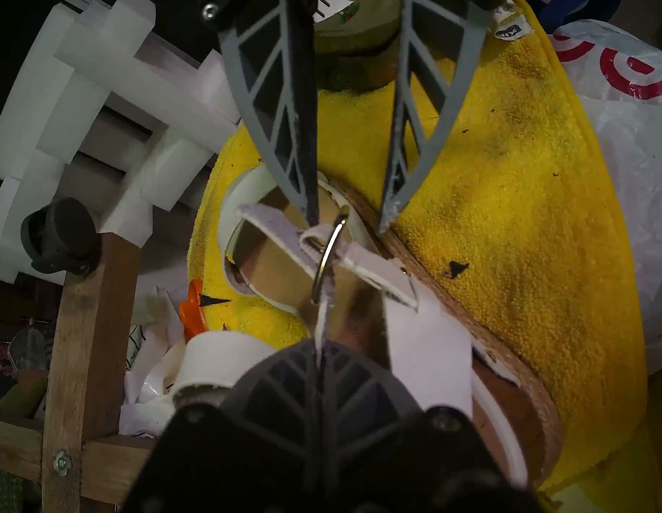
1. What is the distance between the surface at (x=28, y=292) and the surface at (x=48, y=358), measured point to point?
122.8 cm.
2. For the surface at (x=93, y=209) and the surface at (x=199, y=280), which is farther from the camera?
The surface at (x=93, y=209).
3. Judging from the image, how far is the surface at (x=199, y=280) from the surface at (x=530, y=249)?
28.4 cm.
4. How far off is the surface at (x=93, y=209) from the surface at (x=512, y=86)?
123.3 cm.
